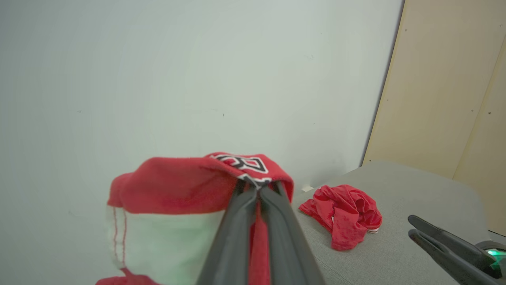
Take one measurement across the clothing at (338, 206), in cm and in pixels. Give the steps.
Actual size ≈ 15.5 cm
Endpoints: (322, 187), (363, 236)
Size in the image = √((363 - 322)² + (236 - 187)²) = 64 px
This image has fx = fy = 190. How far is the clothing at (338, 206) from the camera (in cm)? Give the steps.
Distance from the camera = focal length × actual size / size in the image = 190 × 15.5 / 64 = 46.0 cm
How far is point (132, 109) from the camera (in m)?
0.462
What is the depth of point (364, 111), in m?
1.402
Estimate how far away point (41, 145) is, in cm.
36.8
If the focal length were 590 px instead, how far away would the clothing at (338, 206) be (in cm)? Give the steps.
Distance from the camera = focal length × actual size / size in the image = 590 × 15.5 / 64 = 142.9 cm
